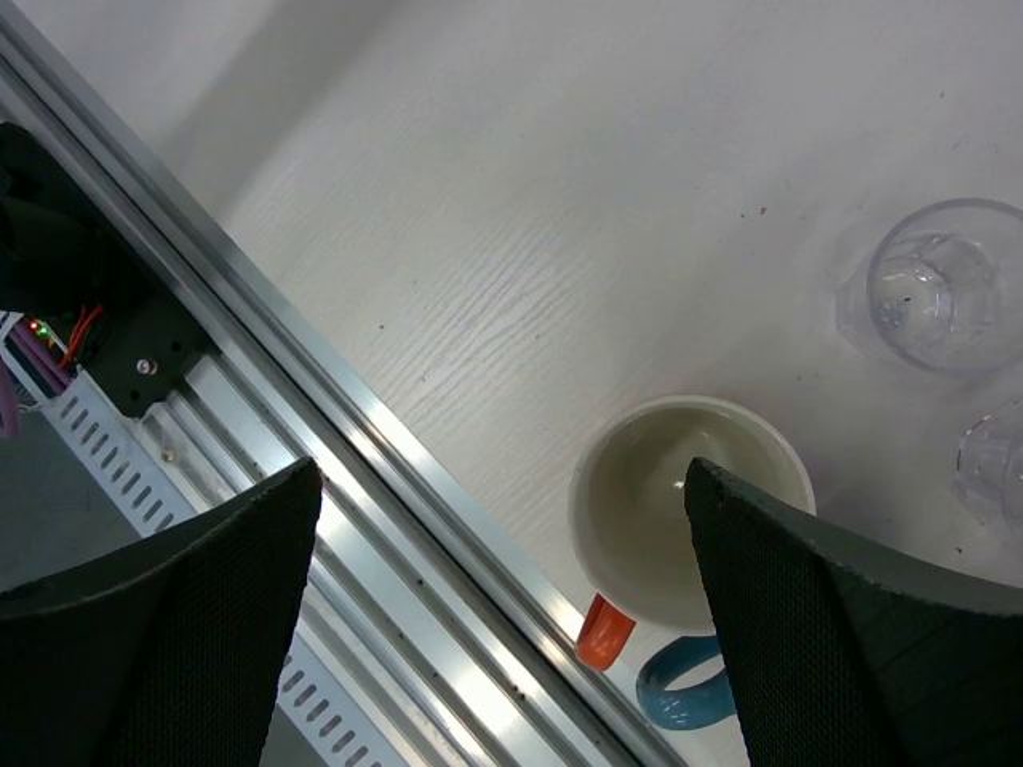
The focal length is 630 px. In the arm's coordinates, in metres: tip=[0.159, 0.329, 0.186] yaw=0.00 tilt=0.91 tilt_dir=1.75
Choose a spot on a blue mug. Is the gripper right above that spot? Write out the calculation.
Blue mug: at (694, 707)
Where the gripper would land: (579, 434)
Offset right in the picture ≈ 0.050 m
Offset up in the picture ≈ -0.093 m
Picture right, in the arm's axes = (cos(yaw), sin(yaw)) = (cos(0.00), sin(0.00)) = (1.000, 0.000)
Picture up, in the arm's axes = (-sin(yaw), cos(yaw)) = (0.000, 1.000)
Move = offset right · picture right + offset up · picture up = 0.050 · (1.000, 0.000) + (-0.093) · (0.000, 1.000) = (0.050, -0.093) m
Goal = tip + move = (0.159, 0.329) + (0.050, -0.093) = (0.209, 0.236) m
Distance to move = √(0.050² + (-0.093)²) = 0.106 m
Lined up (within 0.02 m)? 0.106 ≥ 0.02, so no
